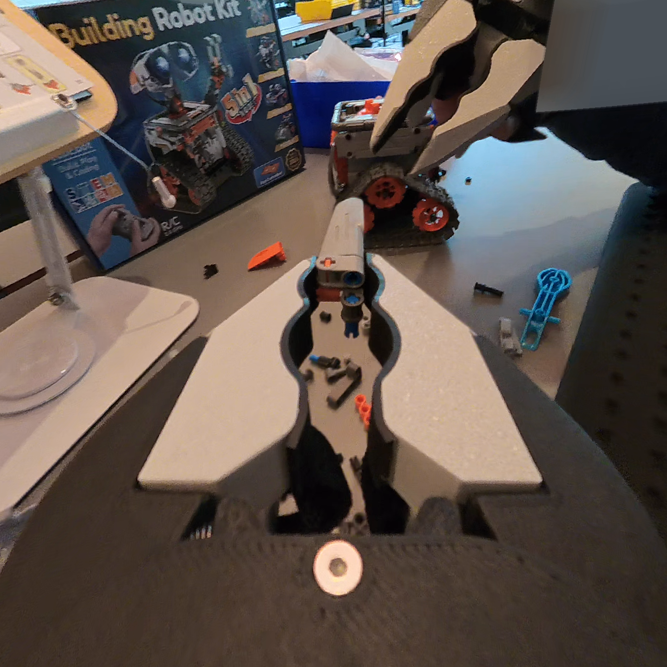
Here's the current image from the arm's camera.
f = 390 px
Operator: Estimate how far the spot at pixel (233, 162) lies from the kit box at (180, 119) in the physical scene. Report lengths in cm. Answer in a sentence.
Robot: The actual distance between the kit box at (180, 119) and the spot at pixel (233, 162) is close to 8.2 cm.
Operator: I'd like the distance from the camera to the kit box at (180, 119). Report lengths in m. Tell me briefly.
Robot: The kit box at (180, 119) sits 0.406 m from the camera.
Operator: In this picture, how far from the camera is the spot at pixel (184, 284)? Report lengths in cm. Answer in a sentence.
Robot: From where the picture was taken, the spot at pixel (184, 284) is about 39.0 cm away.
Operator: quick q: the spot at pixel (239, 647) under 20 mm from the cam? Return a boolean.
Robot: False
